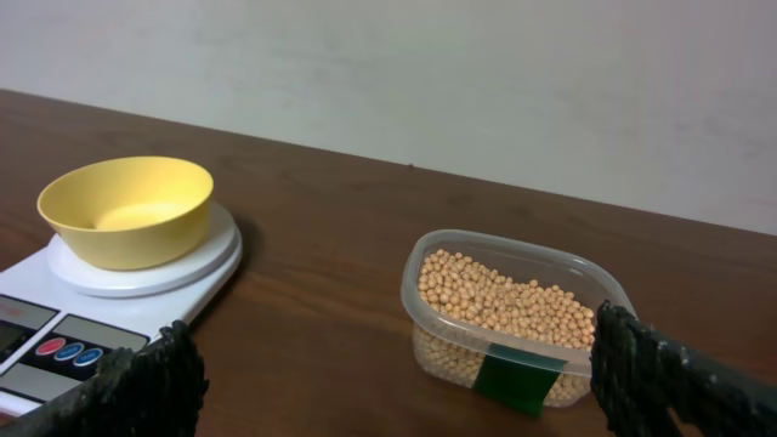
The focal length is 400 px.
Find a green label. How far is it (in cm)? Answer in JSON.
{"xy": [514, 382], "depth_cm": 25.7}
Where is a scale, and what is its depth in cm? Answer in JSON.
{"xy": [81, 310], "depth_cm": 27.8}
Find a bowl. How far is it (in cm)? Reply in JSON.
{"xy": [125, 208], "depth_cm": 34.1}
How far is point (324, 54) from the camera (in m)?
0.558
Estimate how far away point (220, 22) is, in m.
0.567
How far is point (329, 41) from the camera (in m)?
0.549
